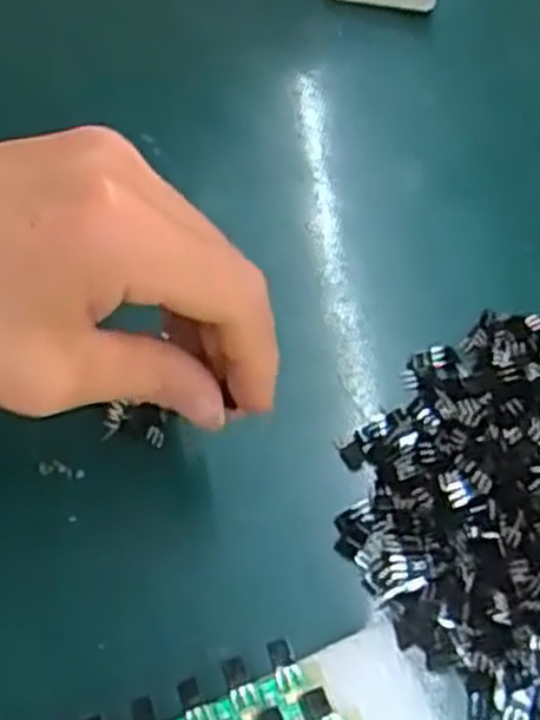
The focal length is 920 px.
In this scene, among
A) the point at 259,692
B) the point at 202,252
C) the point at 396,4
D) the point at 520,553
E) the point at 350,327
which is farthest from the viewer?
the point at 396,4

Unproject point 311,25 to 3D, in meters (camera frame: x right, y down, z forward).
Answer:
(0.019, -0.150, 0.402)

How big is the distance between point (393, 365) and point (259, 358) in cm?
9.0

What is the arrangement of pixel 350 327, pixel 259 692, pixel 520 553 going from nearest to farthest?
pixel 259 692
pixel 520 553
pixel 350 327

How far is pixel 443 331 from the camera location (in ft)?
1.067

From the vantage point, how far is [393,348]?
31.8 cm

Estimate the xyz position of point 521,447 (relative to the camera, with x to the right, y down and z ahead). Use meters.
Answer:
(0.076, 0.026, 0.279)

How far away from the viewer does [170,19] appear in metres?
0.412

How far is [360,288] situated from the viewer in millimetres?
326

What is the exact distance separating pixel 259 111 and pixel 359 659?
246mm

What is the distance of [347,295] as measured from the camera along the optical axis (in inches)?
12.75

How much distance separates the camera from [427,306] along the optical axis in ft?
1.079

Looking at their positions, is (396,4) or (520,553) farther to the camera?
(396,4)

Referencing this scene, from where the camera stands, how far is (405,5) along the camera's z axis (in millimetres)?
398

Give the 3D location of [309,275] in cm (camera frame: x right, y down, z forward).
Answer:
(1.4, -3.1, 32.6)

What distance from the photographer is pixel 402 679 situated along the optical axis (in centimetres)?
25.0

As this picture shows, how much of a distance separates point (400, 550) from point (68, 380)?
0.112 meters

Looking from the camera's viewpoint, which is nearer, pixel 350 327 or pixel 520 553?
pixel 520 553

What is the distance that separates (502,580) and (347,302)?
108 millimetres

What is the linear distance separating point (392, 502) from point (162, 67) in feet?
0.794

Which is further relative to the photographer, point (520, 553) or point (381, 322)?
point (381, 322)

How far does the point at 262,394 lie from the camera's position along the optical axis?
0.815 feet

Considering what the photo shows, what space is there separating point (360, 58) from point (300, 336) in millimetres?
144
